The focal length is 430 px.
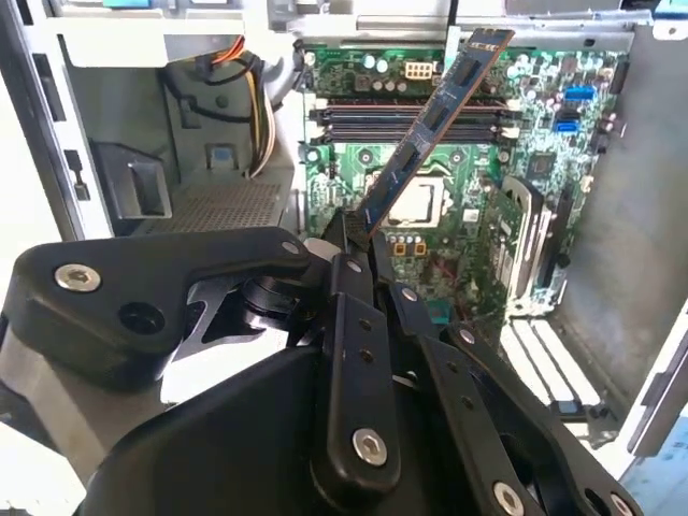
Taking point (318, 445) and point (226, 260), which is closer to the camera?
point (318, 445)

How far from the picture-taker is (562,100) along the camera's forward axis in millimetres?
331

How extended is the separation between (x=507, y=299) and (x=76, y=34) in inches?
12.46

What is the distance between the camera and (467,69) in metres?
0.140

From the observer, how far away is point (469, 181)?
363 mm

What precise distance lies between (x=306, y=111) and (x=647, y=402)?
12.44 inches

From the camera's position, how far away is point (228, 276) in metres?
0.092

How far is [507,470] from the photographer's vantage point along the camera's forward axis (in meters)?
0.069

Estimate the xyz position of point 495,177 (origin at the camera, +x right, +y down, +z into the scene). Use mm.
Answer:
(130, -67, 361)

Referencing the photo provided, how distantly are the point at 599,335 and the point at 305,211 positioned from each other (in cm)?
27.6

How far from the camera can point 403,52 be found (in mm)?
314

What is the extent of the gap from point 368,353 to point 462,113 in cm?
29.2

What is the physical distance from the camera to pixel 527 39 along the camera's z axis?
1.050 ft

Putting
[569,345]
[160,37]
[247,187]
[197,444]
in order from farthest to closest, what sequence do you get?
[569,345], [247,187], [160,37], [197,444]

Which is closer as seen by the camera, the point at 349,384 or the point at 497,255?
the point at 349,384

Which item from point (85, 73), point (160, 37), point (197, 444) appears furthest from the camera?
point (85, 73)

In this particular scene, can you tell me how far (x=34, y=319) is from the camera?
0.206ft

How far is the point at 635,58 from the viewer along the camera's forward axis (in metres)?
0.313

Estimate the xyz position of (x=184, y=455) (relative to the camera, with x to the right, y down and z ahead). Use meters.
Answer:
(-0.021, 0.026, 0.056)

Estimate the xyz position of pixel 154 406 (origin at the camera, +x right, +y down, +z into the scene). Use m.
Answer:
(-0.030, 0.024, 0.067)

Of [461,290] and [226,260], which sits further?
[461,290]

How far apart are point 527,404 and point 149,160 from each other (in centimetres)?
19.3
